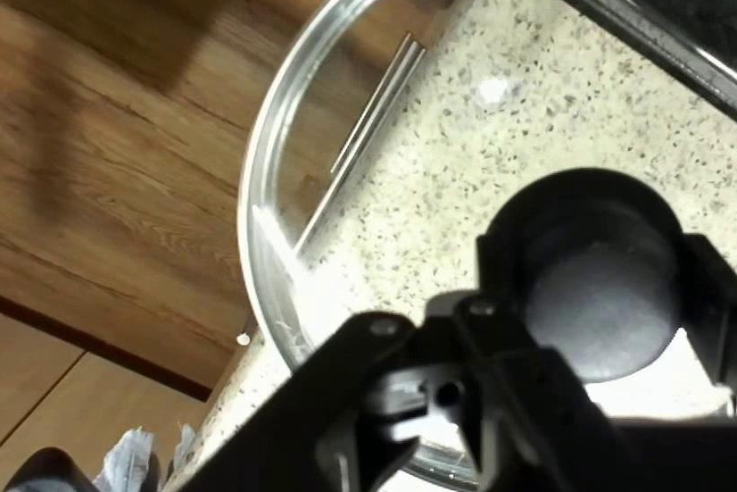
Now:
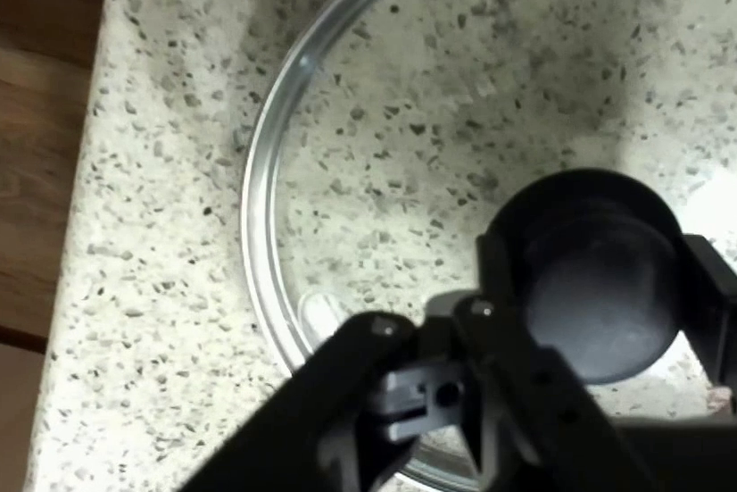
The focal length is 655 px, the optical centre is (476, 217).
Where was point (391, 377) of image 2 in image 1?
on the gripper
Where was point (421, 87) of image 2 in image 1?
hidden
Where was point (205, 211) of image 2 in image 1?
hidden
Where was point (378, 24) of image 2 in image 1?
hidden
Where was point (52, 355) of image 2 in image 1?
[241, 389]
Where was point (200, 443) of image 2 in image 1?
hidden
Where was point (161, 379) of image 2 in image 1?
hidden
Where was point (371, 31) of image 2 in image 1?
hidden
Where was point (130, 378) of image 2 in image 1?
hidden
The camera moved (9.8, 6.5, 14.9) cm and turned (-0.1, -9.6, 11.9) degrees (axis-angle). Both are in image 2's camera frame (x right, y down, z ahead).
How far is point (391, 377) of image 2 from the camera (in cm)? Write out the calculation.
Match in image 1: it moves with the camera, so can't triangulate
Estimated depth: about 11.0 cm
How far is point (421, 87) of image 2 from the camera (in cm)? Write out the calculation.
Match in image 1: hidden, so can't triangulate
Estimated depth: about 19.5 cm
